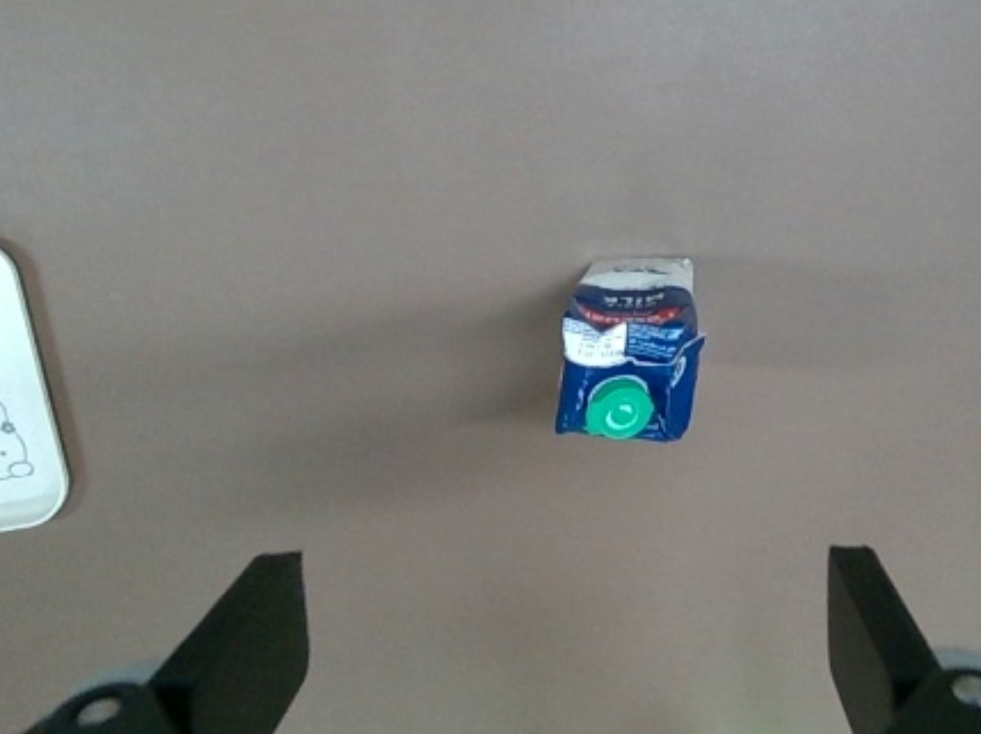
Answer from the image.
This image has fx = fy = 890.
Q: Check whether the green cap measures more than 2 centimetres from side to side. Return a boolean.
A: true
